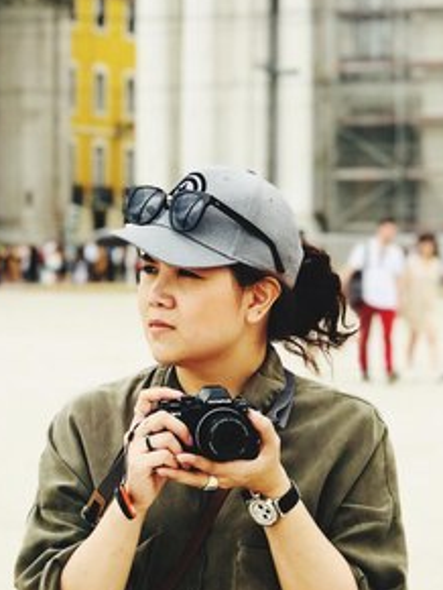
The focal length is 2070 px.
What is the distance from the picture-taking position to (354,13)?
159 ft

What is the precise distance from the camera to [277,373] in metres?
3.43

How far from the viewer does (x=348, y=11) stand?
48.6 metres

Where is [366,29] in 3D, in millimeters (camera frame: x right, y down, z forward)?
(3426, -6253, 48886)

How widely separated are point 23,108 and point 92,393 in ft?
176

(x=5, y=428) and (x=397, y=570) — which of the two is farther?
(x=5, y=428)

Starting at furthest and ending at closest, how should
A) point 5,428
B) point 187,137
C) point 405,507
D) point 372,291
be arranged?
point 187,137
point 372,291
point 5,428
point 405,507

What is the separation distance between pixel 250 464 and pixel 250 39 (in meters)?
45.8

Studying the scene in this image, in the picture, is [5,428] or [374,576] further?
[5,428]

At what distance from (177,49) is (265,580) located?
46.1m

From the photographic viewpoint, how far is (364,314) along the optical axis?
2024 centimetres

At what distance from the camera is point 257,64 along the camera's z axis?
48.1 metres

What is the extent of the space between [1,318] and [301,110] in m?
16.1

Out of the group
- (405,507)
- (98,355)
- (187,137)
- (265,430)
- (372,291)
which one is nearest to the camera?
(265,430)

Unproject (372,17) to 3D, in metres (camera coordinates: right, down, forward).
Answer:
(3.54, -6.49, 48.48)

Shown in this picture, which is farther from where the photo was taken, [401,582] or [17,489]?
[17,489]

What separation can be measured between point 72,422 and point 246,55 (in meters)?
45.2

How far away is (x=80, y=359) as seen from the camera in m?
22.8

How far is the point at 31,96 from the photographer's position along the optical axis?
56401mm

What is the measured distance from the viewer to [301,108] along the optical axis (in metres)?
48.0

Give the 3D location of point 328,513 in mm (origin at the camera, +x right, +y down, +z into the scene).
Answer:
(168, 346, 3303)

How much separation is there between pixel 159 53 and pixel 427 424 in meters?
34.0

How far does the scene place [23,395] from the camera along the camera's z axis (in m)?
17.9
